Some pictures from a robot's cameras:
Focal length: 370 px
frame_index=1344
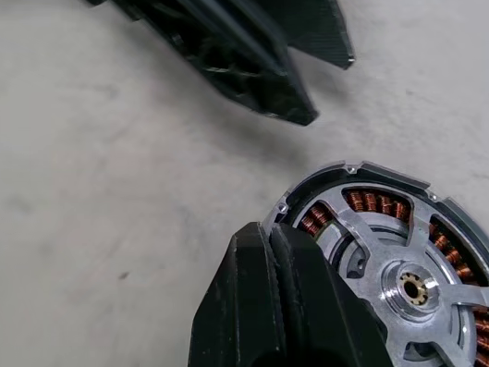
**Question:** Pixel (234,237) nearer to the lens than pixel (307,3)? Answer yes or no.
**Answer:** Yes.

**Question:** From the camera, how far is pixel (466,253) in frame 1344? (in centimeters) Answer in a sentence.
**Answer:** I'd say 12.5 cm.

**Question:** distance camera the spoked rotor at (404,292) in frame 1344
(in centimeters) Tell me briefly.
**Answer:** 10.2 cm.

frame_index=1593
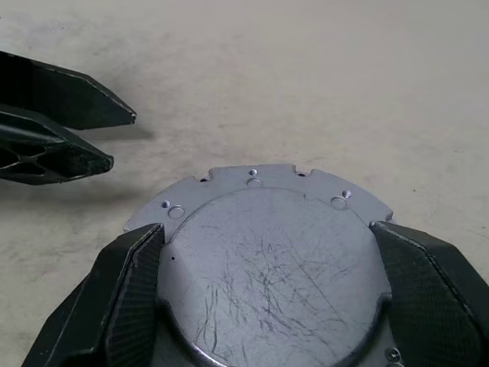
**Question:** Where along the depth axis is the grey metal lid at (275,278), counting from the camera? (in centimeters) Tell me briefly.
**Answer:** About 9.2 cm from the camera.

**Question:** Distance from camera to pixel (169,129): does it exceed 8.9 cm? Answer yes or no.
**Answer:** Yes.

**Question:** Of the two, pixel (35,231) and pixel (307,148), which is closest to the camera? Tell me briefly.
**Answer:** Pixel (35,231).

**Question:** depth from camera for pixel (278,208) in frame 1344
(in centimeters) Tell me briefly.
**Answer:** Looks like 11.4 cm.

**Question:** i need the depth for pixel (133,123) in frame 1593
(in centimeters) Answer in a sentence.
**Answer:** It's roughly 17.2 cm from the lens.

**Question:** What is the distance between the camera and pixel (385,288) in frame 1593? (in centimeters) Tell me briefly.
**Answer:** Around 9.1 cm.

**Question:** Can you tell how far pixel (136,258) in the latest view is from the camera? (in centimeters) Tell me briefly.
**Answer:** Around 7.8 cm.

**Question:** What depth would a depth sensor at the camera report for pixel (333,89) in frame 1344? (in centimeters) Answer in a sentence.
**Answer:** The camera is 17.7 cm from pixel (333,89) in frame 1344.

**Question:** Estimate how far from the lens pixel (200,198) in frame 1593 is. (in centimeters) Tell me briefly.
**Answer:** Roughly 11.5 cm from the viewpoint.

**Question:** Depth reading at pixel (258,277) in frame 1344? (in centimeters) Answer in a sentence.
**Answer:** Pixel (258,277) in frame 1344 sits about 6.8 cm away.

